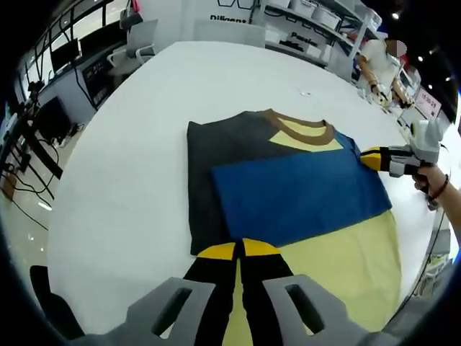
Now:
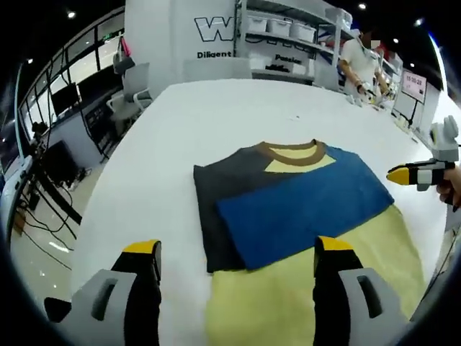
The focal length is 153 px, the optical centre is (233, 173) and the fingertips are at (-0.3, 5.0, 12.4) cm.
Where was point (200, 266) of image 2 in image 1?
[183, 243]
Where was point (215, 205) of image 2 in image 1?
[210, 172]
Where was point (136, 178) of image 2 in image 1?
[124, 131]
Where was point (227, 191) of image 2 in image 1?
[225, 156]
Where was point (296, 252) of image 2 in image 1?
[294, 241]
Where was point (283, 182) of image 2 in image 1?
[287, 158]
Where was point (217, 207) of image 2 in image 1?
[211, 174]
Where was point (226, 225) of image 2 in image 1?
[219, 195]
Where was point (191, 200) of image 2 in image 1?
[181, 160]
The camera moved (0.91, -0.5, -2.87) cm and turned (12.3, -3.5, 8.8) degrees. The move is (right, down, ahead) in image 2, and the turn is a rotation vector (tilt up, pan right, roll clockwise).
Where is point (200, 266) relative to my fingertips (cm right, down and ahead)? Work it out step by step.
Match in image 1: (183, 243)
Lens distortion: too large to triangulate
Estimated depth ≈ 13.4 cm
Right of the camera ≈ -3.4 cm
Down from the camera ≈ 9.6 cm
Offset = (right, down, depth) − fingertips = (-3.4, 9.6, 13.4) − (-0.3, 5.0, 12.4) = (-3.1, 4.6, 1.0) cm
Between the fingers? no
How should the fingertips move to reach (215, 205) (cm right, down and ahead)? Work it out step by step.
Match in image 1: (210, 172)
Lens distortion: small
Corrected for the turn = (210, 172) rotated by (-12.3, 3.5, -8.8) degrees = (222, 208)
Parallax in x = 222 − 215 = 7 px, too small to triangulate
Estimated depth ≈ 18.2 cm
Right of the camera = (x − centre x) × depth ÷ focal length = (215 − 233) × 18.2 ÷ 153 = -2.1 cm
Down from the camera = (y − centre y) × depth ÷ focal length = (205 − 173) × 18.2 ÷ 153 = 3.8 cm
Offset = (right, down, depth) − fingertips = (-2.1, 3.8, 18.2) − (-0.3, 5.0, 12.4) = (-1.8, -1.2, 5.8) cm
Between the fingers? no
